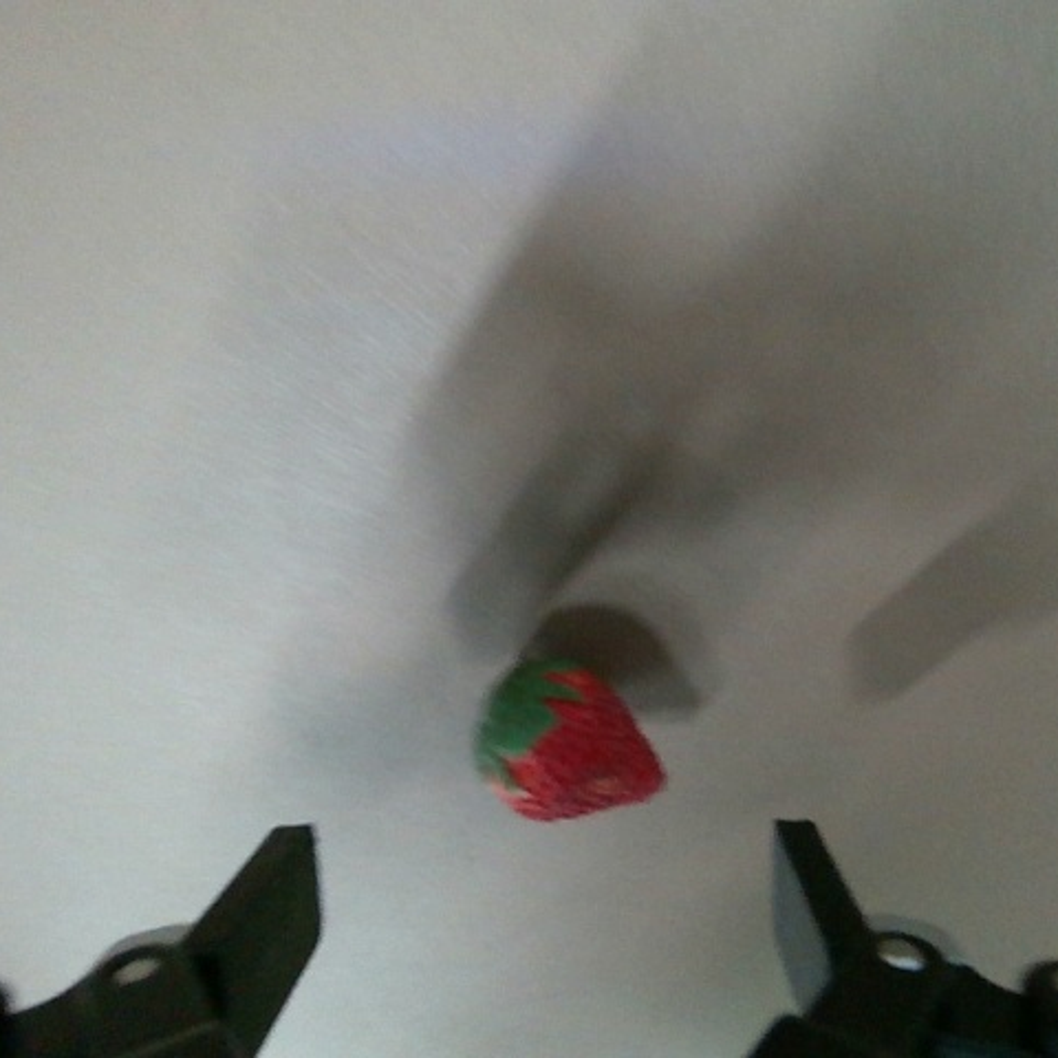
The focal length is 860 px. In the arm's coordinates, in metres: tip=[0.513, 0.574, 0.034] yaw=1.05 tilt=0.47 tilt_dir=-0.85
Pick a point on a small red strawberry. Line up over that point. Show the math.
Small red strawberry: pixel (560, 748)
Spot straight below the gripper: (555, 806)
Gap right in the picture ~ 0.000 m
Gap up in the picture ~ 0.012 m
Picture right, in the arm's axes = (cos(yaw), sin(yaw)) = (cos(1.05), sin(1.05)) = (0.498, 0.867)
Picture up, in the arm's axes = (-sin(yaw), cos(yaw)) = (-0.867, 0.498)
Move = gap right * picture right + gap up * picture up = 0.000 * (0.498, 0.867) + 0.012 * (-0.867, 0.498) = (-0.010, 0.006) m
Target = tip + move = (0.513, 0.574) + (-0.010, 0.006) = (0.503, 0.580) m
Distance to move = sqrt((-0.010)**2 + 0.006**2) = 0.012 m
Lined up before moving (within 0.02 m)? 0.012 < 0.02, so yes
